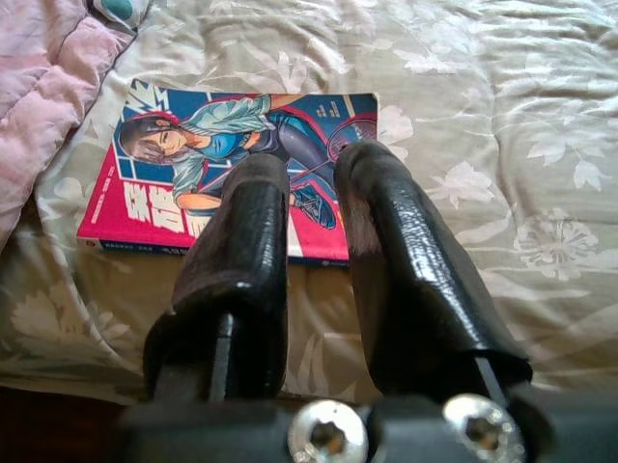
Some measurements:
The distance from the camera to the book at column 163, row 163 is twenty-nine centimetres.
From the viewpoint of this photo, the spot at pixel column 49, row 357 is twenty-eight centimetres away.
As for the spot at pixel column 186, row 305 and the spot at pixel column 586, row 113, the farther away is the spot at pixel column 586, row 113.
The spot at pixel column 321, row 377 sits twenty-eight centimetres from the camera.
The camera's distance to the spot at pixel column 208, row 176 comes out to twenty-nine centimetres.
Relative to the camera, the spot at pixel column 499, row 77 sits at a depth of thirty-seven centimetres.
Judging by eye, the spot at pixel column 48, row 16 is thirty-four centimetres from the camera.
In the real scene, the book at column 163, row 163 and the spot at pixel column 586, row 113 are separated by thirty-eight centimetres, point to point.
